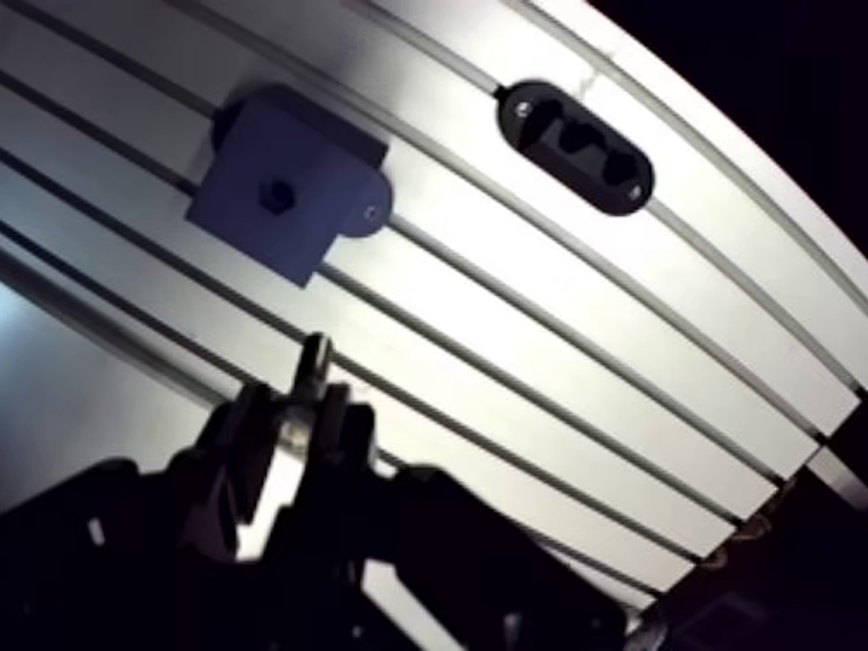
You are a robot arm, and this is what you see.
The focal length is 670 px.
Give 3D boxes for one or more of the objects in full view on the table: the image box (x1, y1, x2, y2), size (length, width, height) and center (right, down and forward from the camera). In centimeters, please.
black oval plate: [496, 81, 655, 216]; [10.3, 4.2, 3.4]; [8.1, -10.0, 36.0] cm

